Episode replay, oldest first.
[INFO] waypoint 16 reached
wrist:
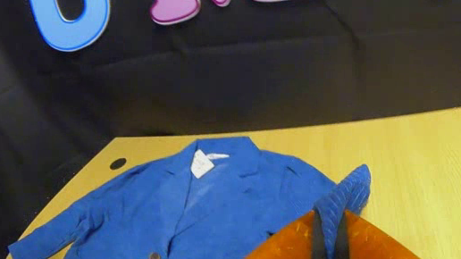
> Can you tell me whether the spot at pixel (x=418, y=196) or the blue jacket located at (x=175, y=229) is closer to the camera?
the spot at pixel (x=418, y=196)
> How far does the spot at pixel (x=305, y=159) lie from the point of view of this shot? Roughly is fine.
534 mm
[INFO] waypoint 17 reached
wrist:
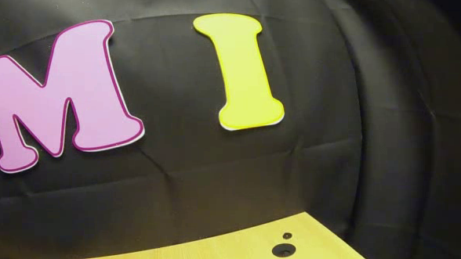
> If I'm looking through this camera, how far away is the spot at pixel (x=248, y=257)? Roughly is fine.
492 mm
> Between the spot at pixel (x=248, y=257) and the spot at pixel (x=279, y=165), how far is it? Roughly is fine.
252 mm
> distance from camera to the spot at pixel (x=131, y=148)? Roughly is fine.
485 mm
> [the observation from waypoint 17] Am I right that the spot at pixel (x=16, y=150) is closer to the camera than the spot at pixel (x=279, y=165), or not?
yes
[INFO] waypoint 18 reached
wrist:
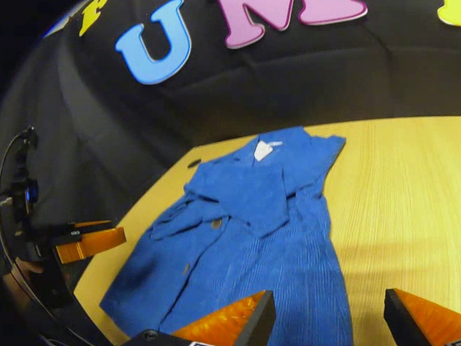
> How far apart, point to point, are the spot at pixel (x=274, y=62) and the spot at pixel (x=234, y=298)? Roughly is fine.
582 mm
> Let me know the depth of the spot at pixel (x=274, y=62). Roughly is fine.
525 mm
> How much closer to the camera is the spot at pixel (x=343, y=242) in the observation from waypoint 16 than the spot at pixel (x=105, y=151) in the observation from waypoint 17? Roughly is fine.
360 mm
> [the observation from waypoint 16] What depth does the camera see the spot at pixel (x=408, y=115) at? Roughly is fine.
520 mm
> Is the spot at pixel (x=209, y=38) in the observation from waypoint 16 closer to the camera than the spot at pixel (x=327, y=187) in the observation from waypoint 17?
yes
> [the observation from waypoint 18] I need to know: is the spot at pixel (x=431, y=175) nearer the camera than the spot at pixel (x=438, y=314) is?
no
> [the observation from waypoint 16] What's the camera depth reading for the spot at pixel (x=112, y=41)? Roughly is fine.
622 mm
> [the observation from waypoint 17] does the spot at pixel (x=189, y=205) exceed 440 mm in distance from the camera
yes
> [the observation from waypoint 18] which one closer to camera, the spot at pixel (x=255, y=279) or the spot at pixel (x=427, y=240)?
the spot at pixel (x=427, y=240)
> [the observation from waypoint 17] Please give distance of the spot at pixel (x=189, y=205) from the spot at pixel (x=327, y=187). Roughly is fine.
403 mm
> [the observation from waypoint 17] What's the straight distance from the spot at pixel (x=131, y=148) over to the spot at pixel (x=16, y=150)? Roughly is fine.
272 mm
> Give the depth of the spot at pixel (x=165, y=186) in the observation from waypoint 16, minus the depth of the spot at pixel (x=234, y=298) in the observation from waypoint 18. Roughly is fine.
319 mm
